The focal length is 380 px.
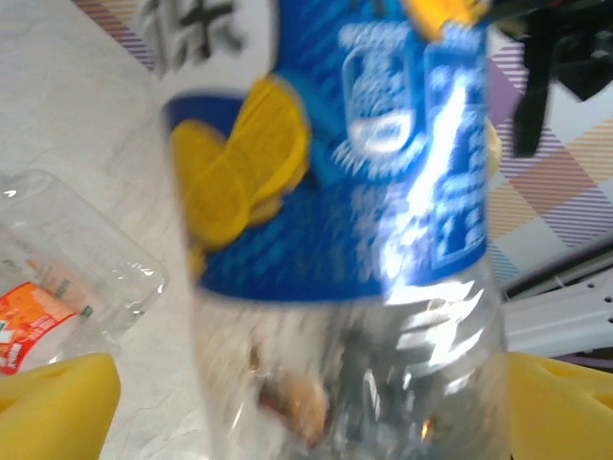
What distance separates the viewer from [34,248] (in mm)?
332

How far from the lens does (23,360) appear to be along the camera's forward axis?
25.1 centimetres

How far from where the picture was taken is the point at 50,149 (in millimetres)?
393

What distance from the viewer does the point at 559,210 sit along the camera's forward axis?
1.968 ft

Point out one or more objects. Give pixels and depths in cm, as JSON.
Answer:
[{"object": "crushed orange-labelled bottle", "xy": [43, 311], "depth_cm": 26.4}]

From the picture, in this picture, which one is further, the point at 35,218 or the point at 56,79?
the point at 56,79

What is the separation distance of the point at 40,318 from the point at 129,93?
35.9cm

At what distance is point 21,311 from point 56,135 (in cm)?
23.2

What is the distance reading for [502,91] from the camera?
1.619ft

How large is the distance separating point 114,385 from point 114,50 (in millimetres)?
582

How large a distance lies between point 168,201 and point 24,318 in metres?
0.226

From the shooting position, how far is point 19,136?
0.380 m

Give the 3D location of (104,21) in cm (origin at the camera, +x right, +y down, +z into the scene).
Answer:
(-32.2, -34.4, 61.0)

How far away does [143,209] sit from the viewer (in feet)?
1.409

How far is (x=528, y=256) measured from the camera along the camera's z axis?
0.667m

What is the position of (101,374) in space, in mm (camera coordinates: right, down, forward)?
(-46, 33, 85)

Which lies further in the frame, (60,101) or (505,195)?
(505,195)

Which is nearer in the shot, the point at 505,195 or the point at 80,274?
the point at 80,274
